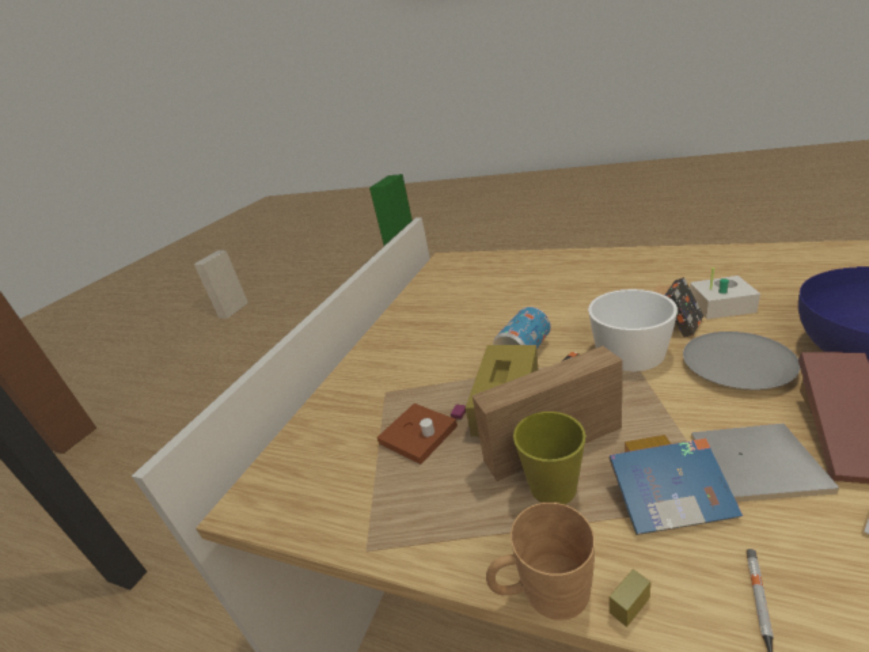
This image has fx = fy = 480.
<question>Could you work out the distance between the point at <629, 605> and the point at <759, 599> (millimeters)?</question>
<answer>133</answer>
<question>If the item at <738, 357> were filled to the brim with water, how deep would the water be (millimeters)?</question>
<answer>14</answer>
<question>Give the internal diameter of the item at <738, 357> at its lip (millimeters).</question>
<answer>161</answer>
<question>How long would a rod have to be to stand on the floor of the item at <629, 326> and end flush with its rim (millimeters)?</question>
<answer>90</answer>
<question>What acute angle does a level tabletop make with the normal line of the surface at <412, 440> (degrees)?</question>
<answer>90</answer>
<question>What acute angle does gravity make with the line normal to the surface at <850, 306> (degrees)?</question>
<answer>54</answer>
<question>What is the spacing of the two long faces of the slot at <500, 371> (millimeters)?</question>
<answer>28</answer>
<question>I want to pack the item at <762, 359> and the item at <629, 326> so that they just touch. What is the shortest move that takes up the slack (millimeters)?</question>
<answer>25</answer>
